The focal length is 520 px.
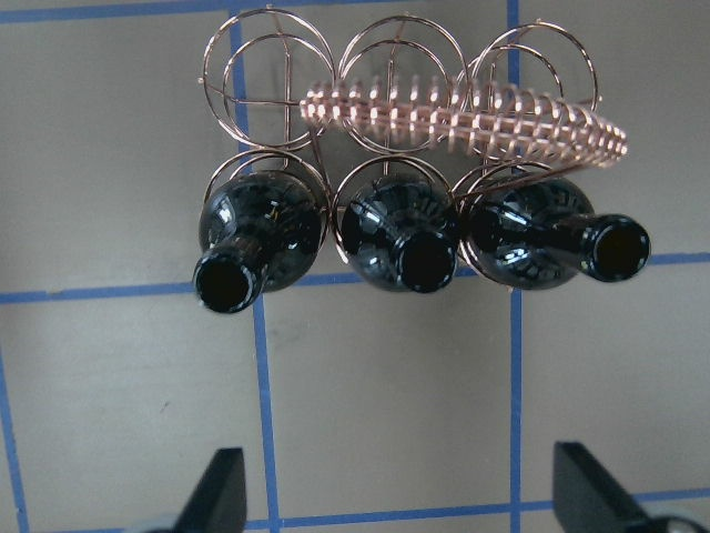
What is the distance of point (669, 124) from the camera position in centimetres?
45.6

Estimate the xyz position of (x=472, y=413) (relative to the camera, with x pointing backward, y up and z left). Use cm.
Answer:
(-49.5, -14.1, -11.0)

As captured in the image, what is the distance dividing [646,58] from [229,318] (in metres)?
0.43

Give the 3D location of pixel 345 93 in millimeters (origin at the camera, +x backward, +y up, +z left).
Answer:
(-143, 48, 3)

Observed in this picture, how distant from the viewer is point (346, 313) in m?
0.48

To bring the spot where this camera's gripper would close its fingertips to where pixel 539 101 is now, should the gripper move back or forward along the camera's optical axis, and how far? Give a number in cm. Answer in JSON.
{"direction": "back", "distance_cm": 2.2}

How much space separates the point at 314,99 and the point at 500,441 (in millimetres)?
443

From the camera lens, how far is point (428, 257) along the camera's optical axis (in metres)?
0.21

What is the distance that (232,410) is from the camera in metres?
0.49

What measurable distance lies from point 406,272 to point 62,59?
0.39 m

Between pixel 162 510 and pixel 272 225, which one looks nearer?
pixel 272 225

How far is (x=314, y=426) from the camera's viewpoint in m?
0.49

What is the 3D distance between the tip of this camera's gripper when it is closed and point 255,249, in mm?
109

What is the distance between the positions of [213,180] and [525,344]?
32.2cm

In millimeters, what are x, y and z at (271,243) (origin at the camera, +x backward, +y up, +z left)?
(-251, 11, 42)

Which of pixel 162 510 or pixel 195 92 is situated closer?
pixel 195 92

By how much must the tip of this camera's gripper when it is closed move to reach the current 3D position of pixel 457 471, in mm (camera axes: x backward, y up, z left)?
(-343, -142, -86)

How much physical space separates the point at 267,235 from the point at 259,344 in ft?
0.80

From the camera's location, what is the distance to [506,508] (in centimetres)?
51.1

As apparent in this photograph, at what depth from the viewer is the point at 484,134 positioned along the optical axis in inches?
5.54

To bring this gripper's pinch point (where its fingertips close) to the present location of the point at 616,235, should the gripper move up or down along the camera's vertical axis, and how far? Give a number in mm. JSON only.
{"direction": "up", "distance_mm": 70}

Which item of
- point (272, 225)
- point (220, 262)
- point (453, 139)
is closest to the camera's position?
point (453, 139)

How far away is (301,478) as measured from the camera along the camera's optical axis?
0.50 m

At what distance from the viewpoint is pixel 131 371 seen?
481 millimetres

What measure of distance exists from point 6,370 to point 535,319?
495mm

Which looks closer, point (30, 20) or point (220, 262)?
point (220, 262)

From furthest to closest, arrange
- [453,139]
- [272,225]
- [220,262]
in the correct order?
1. [272,225]
2. [220,262]
3. [453,139]
